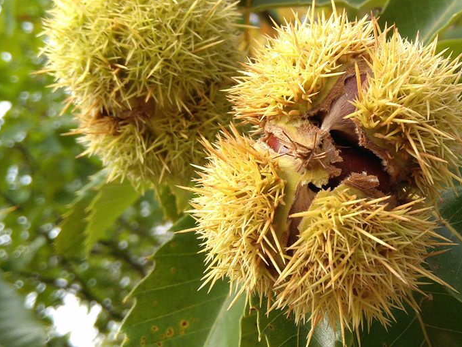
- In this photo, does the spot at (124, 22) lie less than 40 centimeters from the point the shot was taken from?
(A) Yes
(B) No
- (A)
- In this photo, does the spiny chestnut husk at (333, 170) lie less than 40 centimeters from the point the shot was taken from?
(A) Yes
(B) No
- (A)
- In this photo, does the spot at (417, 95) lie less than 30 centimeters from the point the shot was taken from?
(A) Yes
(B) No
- (A)
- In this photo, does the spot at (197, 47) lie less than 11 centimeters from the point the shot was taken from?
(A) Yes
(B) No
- (B)
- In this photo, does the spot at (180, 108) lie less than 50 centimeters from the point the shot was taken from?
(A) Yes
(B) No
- (A)
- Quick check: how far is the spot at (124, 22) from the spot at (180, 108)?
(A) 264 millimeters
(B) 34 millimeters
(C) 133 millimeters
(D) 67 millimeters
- (B)
